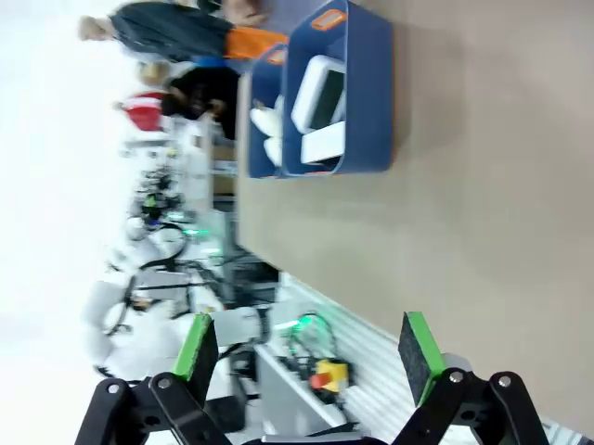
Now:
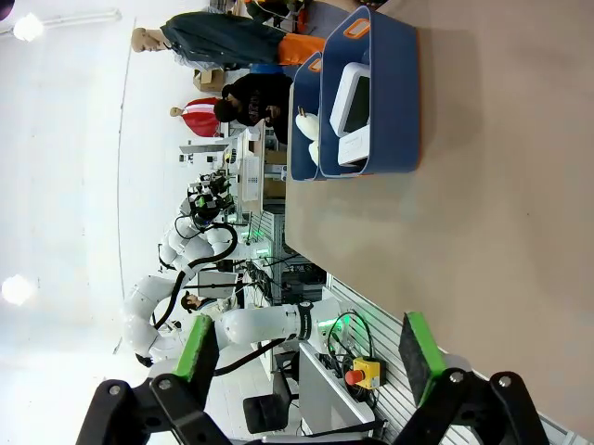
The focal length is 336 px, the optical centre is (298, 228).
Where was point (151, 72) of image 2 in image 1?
[96, 67]
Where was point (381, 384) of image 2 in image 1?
[348, 386]
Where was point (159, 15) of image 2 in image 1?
[106, 7]
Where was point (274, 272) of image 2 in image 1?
[225, 271]
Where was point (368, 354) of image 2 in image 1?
[333, 356]
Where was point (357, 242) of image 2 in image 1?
[321, 243]
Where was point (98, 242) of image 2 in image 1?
[43, 245]
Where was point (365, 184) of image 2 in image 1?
[330, 183]
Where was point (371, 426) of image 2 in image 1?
[343, 428]
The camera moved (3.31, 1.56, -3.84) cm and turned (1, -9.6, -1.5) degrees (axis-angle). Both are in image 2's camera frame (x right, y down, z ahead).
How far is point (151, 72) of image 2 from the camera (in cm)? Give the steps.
In image 1: (96, 67)
Lens distortion: too large to triangulate
Estimated depth ≈ 423.2 cm
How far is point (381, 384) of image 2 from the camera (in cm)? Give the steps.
In image 1: (348, 386)
Lens distortion: too large to triangulate
Estimated depth ≈ 82.0 cm
